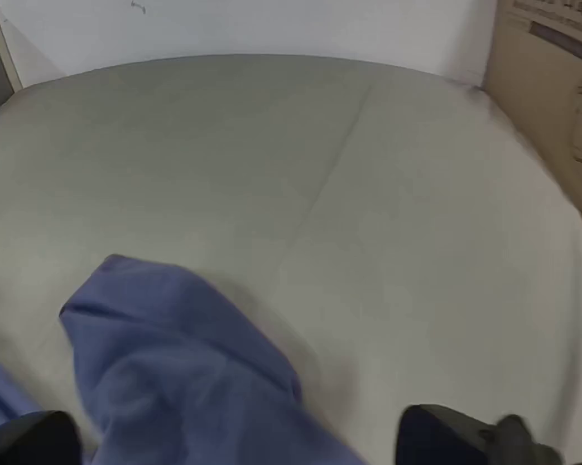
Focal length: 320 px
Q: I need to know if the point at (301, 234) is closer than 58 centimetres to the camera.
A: yes
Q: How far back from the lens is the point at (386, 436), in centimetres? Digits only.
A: 15.1
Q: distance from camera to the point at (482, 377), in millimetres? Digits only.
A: 177
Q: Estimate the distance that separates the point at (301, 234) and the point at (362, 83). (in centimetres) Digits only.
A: 44.6
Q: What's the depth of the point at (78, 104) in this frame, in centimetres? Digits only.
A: 52.8
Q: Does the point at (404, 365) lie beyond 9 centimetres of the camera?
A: yes
